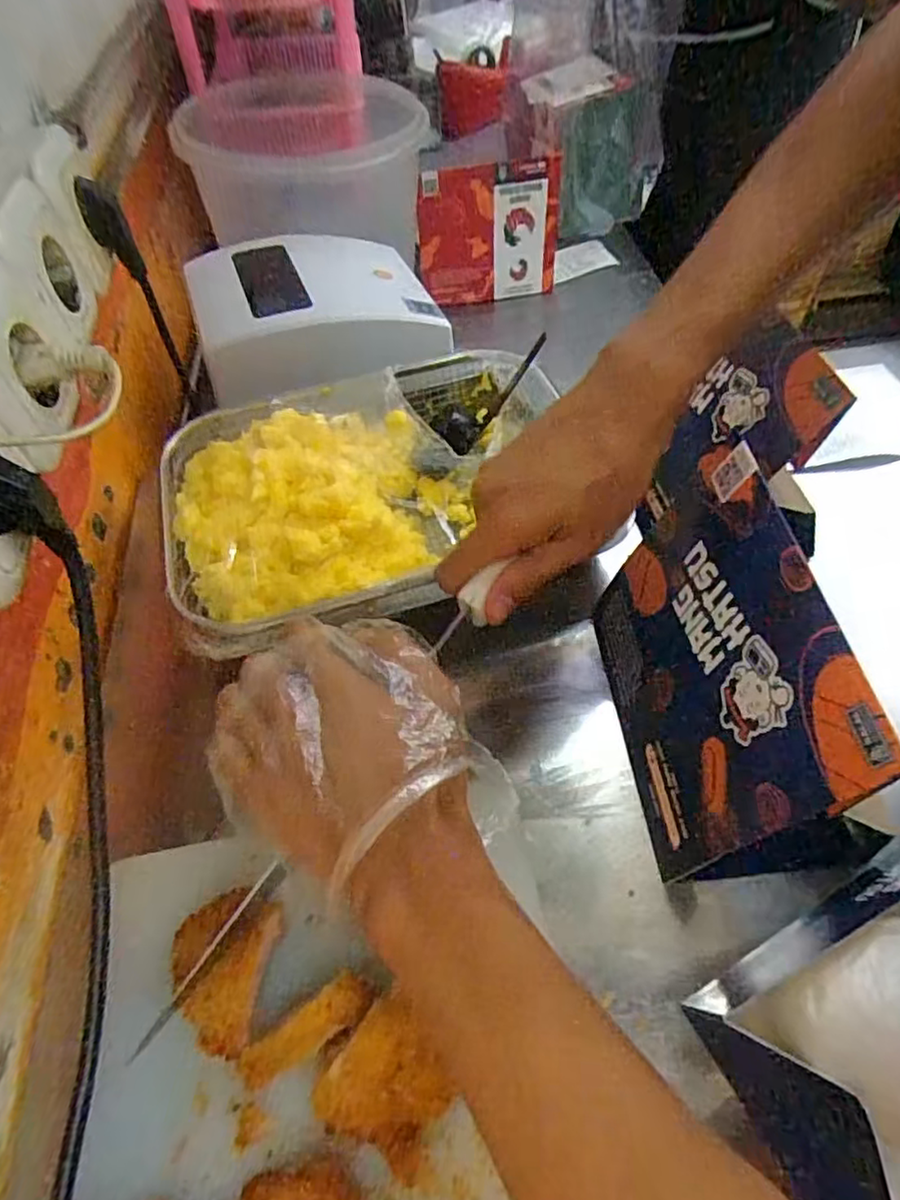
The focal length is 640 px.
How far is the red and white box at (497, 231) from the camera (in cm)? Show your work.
Endpoints: (488, 162), (488, 302)
Actual size ≈ 17.8 cm
Size in pixels = 302 - 162 = 140 px
Depth = focal length × actual size / size in pixels = 640 × 17.8 / 140 = 81.4 cm
